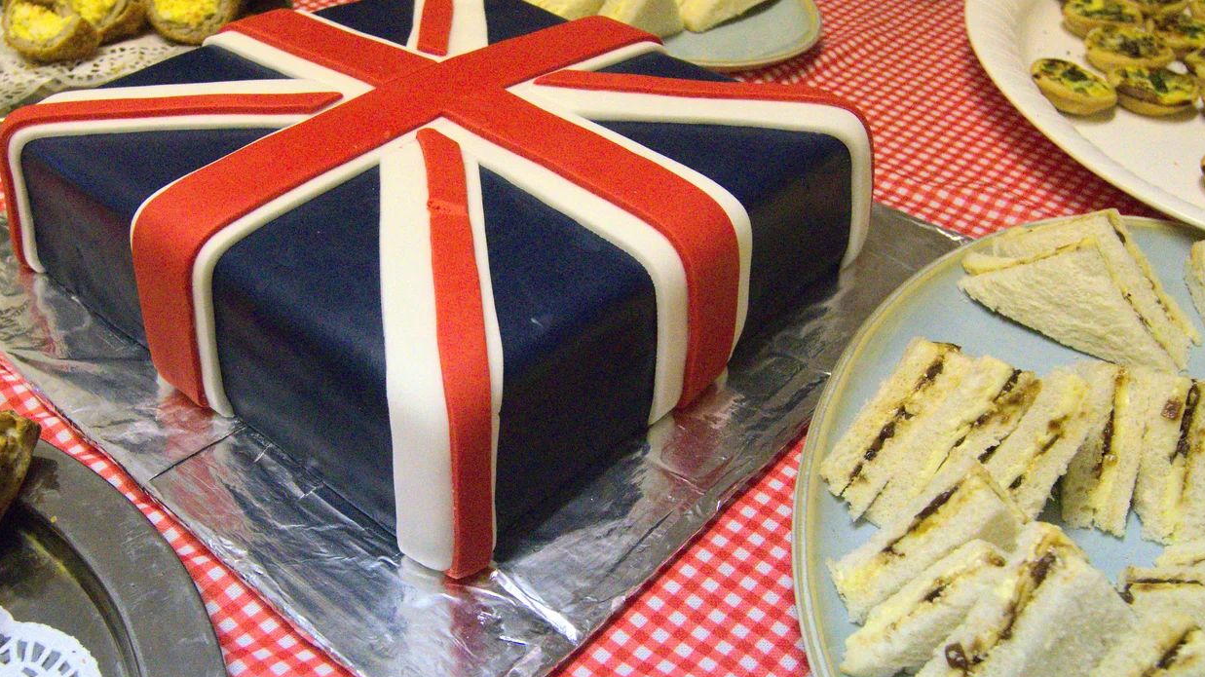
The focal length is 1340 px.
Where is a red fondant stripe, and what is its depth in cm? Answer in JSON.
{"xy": [317, 156], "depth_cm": 51.9}
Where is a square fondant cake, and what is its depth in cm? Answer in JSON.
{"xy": [434, 239], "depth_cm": 48.3}
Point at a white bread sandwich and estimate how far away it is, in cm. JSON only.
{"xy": [1019, 647], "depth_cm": 40.0}
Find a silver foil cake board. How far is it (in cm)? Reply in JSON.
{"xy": [351, 556], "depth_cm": 48.7}
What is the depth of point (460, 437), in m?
0.44
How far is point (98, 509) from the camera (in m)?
0.47
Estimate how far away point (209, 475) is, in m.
0.51
